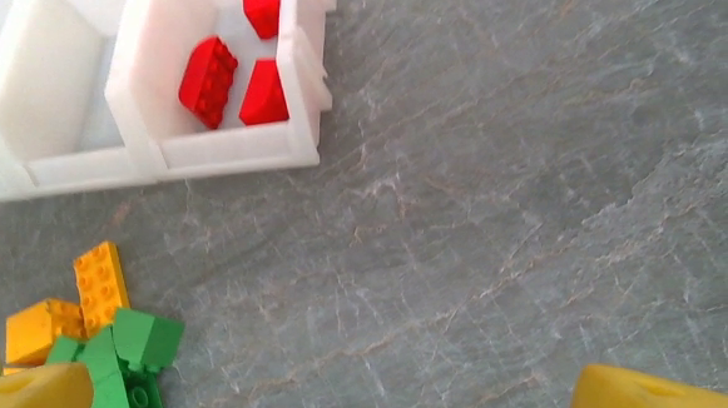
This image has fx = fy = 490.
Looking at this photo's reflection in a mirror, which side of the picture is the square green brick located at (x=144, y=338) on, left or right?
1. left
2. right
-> 2
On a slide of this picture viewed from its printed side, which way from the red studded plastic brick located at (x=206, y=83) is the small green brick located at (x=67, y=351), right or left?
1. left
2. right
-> 1
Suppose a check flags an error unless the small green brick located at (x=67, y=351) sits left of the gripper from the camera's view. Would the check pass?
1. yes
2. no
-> 1
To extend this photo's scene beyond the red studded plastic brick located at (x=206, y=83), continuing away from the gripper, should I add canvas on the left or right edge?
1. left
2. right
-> 1
